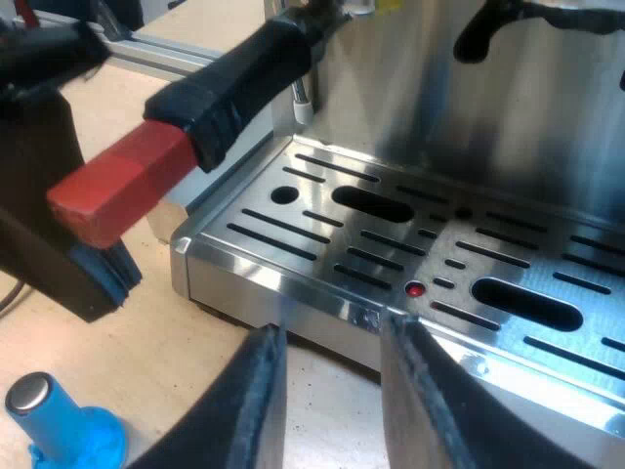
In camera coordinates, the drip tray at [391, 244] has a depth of fourteen inches.
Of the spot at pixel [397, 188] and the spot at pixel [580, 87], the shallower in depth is the spot at pixel [580, 87].
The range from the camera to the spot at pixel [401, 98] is fifteen inches.
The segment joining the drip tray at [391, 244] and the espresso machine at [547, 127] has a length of four inches.
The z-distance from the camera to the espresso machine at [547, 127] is thirteen inches.
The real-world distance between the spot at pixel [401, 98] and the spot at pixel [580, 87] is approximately four inches.
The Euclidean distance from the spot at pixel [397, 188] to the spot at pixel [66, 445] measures nine inches.
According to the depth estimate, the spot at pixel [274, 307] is fourteen inches from the camera.
